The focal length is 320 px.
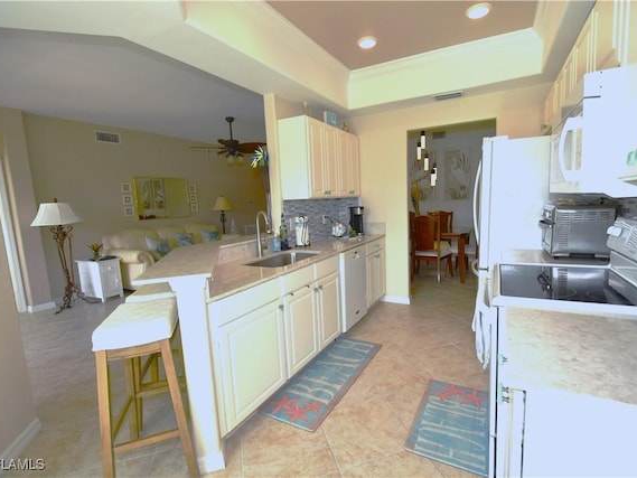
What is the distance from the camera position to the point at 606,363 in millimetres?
813

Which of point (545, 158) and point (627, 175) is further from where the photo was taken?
point (545, 158)

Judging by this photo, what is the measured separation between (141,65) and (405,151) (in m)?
2.81

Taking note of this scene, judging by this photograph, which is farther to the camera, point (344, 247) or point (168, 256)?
point (344, 247)

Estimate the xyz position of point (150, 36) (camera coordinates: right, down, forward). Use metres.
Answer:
(-0.95, -1.15, 1.83)

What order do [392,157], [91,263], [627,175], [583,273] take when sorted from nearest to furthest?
[627,175] → [583,273] → [392,157] → [91,263]

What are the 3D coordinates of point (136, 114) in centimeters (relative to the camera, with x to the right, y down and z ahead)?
(-262, -179, 465)

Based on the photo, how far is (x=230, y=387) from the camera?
1.71 m

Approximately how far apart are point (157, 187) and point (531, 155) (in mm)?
5842

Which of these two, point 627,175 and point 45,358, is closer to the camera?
point 627,175

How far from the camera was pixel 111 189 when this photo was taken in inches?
208

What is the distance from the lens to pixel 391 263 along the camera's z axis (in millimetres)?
3946

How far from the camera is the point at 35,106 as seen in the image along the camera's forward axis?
412cm

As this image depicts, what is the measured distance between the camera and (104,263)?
4.52m

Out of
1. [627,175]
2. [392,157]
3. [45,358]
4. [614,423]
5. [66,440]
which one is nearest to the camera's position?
[614,423]

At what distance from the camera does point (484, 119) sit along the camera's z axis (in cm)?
323

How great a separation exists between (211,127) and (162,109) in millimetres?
1192

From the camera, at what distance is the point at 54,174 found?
4642 millimetres

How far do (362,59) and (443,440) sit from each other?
124 inches

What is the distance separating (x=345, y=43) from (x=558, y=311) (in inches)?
101

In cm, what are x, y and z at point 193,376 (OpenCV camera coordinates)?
(-61, 67, 156)

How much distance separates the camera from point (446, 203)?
21.8 feet

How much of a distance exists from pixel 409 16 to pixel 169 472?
10.6 ft
